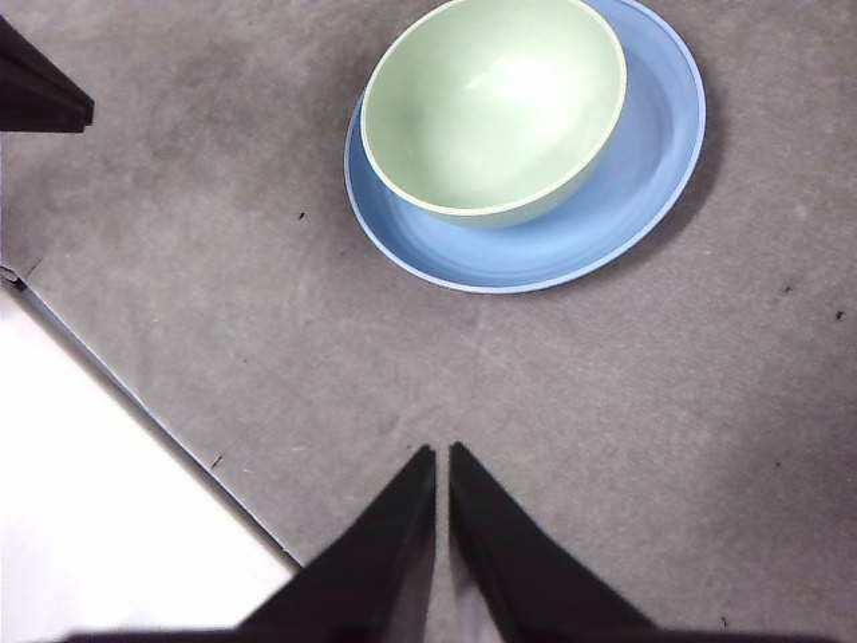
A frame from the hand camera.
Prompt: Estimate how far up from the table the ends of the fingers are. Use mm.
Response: roughly 185 millimeters

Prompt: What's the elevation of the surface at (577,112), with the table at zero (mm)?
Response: roughly 22 millimeters

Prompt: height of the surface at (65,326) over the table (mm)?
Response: roughly 0 millimeters

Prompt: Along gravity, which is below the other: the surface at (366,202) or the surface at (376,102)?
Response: the surface at (366,202)

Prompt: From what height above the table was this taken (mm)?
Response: roughly 306 millimeters

